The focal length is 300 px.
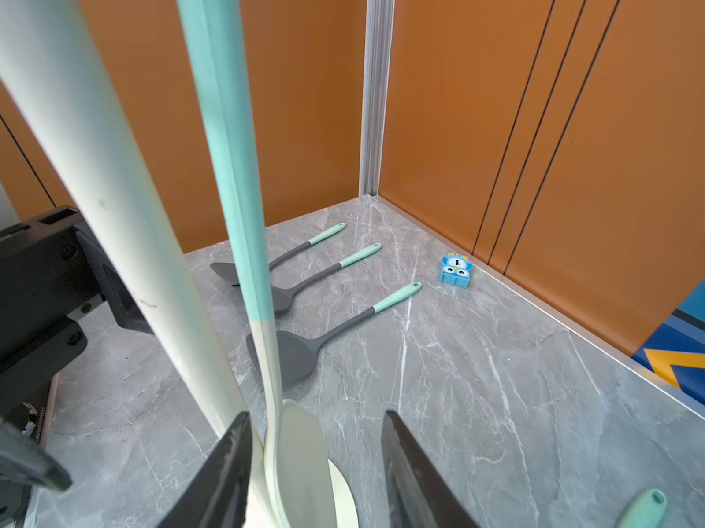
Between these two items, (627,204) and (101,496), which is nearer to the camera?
(101,496)

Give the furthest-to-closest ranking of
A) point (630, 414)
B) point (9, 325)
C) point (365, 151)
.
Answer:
point (365, 151), point (630, 414), point (9, 325)

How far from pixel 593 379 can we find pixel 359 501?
34.4cm

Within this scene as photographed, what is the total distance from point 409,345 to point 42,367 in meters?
0.41

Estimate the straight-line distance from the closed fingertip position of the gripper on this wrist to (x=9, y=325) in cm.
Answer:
14.8

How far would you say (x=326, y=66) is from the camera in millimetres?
636

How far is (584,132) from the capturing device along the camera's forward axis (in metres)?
0.45

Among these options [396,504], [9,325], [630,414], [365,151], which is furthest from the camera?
[365,151]

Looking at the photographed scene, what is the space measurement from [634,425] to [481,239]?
337mm

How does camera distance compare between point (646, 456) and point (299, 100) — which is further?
point (299, 100)

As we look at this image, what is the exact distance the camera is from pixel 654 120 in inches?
15.39

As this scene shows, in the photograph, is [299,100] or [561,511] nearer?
[561,511]

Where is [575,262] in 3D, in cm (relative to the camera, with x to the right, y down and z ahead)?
(34.5, -0.3, 51.1)

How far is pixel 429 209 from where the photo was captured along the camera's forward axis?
72.6cm

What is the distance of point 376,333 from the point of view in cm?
47.5

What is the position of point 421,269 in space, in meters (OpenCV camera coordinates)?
(0.128, 0.009, 0.594)

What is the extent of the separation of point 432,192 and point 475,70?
0.23 meters

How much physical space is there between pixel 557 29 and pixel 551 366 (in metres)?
0.43

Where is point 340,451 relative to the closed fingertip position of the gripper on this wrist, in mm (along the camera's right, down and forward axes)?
(-4, 151, 249)

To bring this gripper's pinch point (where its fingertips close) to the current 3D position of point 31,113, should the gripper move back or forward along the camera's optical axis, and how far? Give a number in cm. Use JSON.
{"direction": "back", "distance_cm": 4.1}

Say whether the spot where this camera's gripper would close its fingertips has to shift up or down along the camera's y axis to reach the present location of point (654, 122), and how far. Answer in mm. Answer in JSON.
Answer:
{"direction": "up", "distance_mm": 204}

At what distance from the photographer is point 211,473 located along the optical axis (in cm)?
6.6

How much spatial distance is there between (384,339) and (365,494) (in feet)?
0.64

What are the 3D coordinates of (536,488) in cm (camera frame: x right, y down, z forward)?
(18.8, 21.7, 33.7)

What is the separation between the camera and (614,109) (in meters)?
0.41

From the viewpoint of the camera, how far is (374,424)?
14.57 inches

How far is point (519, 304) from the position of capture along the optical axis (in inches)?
21.10
